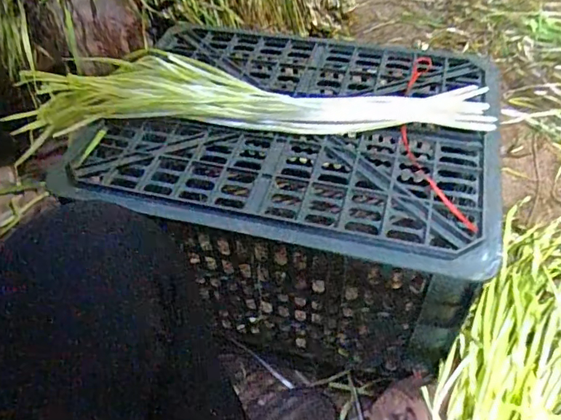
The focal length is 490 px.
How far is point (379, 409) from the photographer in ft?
2.043

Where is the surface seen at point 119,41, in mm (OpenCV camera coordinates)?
(-288, -301, 866)

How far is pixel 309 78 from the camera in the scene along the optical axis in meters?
0.670

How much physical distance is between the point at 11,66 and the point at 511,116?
100.2 centimetres

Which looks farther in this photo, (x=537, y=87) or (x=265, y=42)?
(x=537, y=87)

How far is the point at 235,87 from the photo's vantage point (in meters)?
0.612

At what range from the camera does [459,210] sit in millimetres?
500

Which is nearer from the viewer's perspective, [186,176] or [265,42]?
[186,176]

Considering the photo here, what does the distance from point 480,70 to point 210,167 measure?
0.396 meters

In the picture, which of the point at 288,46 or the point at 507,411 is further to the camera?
the point at 288,46

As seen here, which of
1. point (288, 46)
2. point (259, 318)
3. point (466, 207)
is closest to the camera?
point (466, 207)

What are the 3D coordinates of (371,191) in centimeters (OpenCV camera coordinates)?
(9.7, -1.9, 51.8)

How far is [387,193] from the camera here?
20.27 inches

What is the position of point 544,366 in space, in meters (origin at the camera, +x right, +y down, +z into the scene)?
(0.361, 0.214, 0.664)

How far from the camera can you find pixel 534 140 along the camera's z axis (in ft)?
3.305

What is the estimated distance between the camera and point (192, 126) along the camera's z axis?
598 mm

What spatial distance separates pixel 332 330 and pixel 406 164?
230mm

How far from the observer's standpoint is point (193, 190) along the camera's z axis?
53.6 cm

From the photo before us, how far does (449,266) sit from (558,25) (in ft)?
3.739

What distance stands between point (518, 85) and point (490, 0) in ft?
1.254

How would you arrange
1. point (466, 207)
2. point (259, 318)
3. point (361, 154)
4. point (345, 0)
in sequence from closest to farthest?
point (466, 207) < point (361, 154) < point (259, 318) < point (345, 0)

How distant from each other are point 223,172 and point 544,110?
842 mm

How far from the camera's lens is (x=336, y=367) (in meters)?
0.677
